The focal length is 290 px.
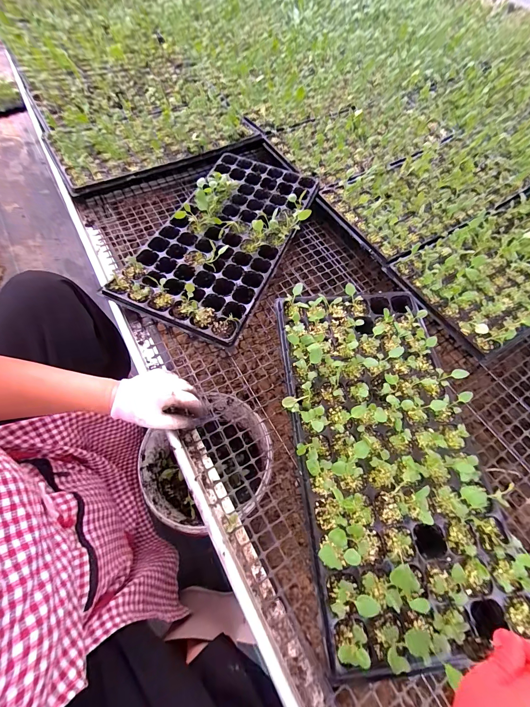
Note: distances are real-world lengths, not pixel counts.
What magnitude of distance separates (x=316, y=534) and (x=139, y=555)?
376mm

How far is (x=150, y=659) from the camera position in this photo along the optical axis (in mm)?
358

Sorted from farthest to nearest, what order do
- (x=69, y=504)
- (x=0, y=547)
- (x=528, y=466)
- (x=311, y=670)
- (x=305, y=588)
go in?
(x=305, y=588), (x=528, y=466), (x=69, y=504), (x=311, y=670), (x=0, y=547)

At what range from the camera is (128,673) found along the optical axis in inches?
13.19

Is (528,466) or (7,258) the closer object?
(528,466)

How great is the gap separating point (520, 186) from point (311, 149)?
21.04 inches

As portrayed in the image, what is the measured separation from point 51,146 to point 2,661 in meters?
0.874

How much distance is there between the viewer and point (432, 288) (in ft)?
1.889

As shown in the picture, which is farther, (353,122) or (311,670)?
(353,122)

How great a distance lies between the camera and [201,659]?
14.79 inches

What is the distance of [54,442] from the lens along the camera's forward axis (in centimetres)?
45.7

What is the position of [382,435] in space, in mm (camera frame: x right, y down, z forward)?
(182, 127, 452)

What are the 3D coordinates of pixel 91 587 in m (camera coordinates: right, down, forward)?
(-0.223, 0.302, 0.375)

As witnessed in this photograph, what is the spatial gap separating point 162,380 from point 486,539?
0.494 m

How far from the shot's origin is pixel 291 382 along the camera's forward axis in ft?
1.607

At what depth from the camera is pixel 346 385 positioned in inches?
19.30

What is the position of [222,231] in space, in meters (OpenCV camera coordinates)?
(-0.091, -0.261, 0.627)

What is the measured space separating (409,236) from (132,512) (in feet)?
2.766

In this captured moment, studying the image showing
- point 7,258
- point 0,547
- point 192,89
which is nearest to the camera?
point 0,547

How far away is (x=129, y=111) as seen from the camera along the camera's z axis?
2.420 feet

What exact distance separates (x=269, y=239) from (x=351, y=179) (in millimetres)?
304

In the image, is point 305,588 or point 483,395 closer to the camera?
point 483,395

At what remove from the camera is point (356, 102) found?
2.876 ft
